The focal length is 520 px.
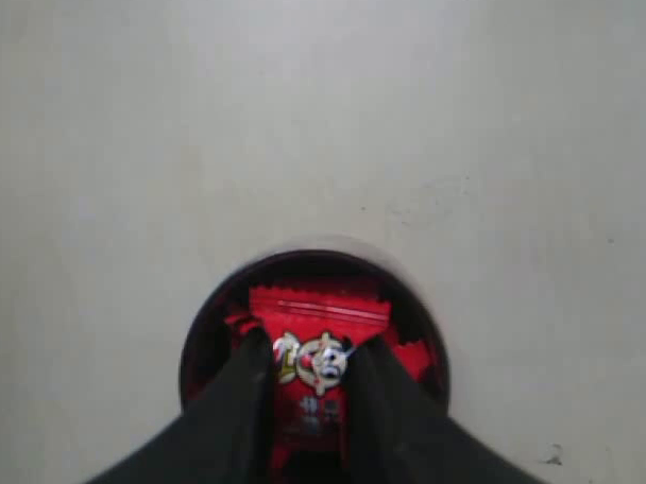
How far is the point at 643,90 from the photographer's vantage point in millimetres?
200

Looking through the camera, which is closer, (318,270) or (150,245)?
(318,270)

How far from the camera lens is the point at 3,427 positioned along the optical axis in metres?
0.212

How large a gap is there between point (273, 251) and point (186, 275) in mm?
36

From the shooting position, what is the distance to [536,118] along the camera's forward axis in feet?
0.662

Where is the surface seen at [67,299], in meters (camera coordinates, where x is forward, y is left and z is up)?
(0.212, 0.103, -0.023)

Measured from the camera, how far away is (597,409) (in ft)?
0.654

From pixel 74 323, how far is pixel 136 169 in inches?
2.62

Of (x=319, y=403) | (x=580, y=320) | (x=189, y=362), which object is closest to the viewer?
(x=319, y=403)

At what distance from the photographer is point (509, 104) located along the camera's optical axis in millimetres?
203

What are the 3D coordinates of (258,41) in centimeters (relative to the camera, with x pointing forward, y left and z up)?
(21.1, 2.6, 8.2)

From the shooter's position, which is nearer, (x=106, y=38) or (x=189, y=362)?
(x=189, y=362)

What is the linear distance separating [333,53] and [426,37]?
37 millimetres

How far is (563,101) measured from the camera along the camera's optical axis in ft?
0.661

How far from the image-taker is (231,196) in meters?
0.209

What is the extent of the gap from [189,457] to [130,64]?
189 millimetres

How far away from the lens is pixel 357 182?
20.6cm

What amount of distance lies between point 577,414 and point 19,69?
0.262 meters

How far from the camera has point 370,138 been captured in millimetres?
206

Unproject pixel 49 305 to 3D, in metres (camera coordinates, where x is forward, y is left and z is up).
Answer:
(0.213, 0.111, -0.026)

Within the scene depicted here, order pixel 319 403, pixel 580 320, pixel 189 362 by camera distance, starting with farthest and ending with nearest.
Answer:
pixel 580 320 > pixel 189 362 > pixel 319 403

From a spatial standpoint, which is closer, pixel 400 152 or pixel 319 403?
pixel 319 403

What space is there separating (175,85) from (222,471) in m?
0.182
